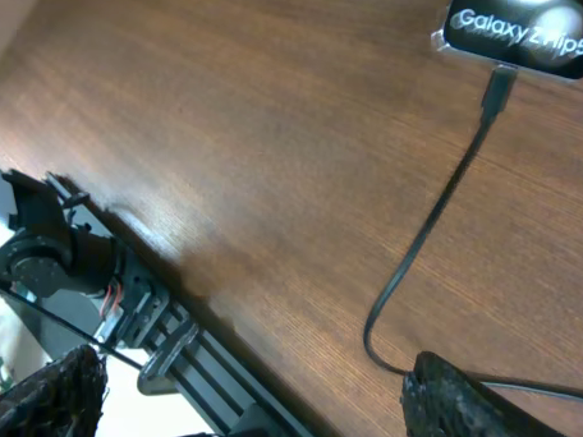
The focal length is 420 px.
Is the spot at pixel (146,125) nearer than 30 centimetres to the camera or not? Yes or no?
No.

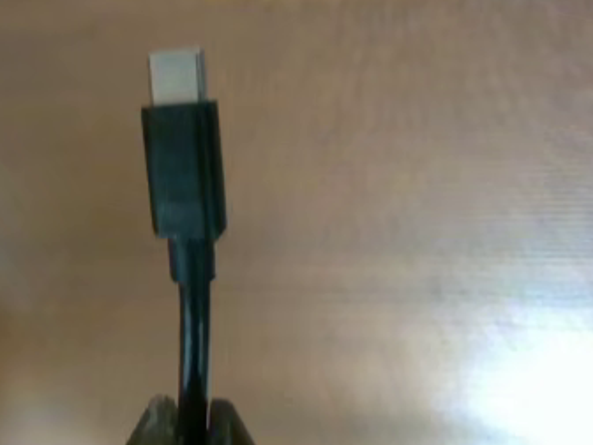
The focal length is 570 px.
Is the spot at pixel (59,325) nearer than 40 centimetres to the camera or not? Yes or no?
Yes.

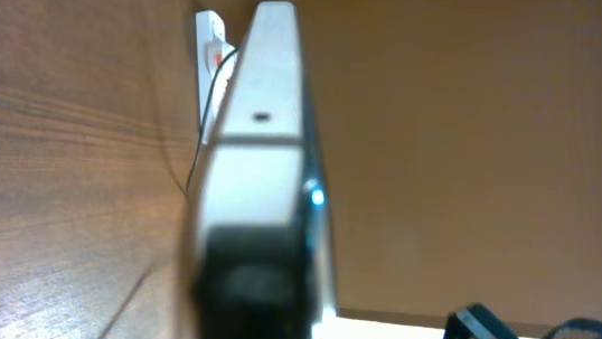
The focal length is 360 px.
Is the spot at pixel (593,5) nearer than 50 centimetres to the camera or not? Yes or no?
No.

